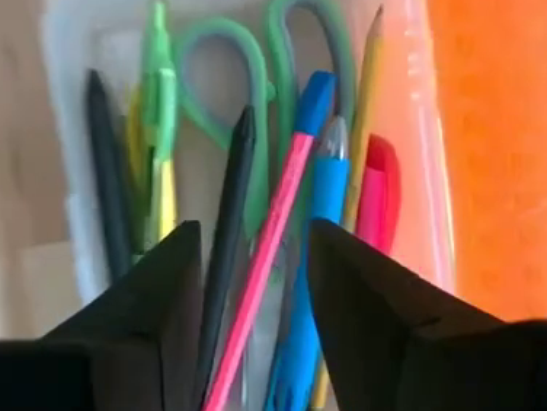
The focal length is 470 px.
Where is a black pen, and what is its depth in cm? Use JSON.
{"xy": [99, 107], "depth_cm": 17.9}
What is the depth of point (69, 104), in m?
0.190
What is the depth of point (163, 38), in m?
0.174
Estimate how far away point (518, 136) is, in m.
0.196
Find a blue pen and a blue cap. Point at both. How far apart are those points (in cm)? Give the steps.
Blue pen: at (300, 350), depth ≈ 19.1 cm
Blue cap: at (316, 99), depth ≈ 18.0 cm
Gap in the image plane ≈ 10.0 cm
Depth gap = 19.1 - 18.0 = 1.1 cm
Straight-line distance = √(gap in the image plane² + depth gap²) = √(10.0² + 1.1²) = 10.1 cm
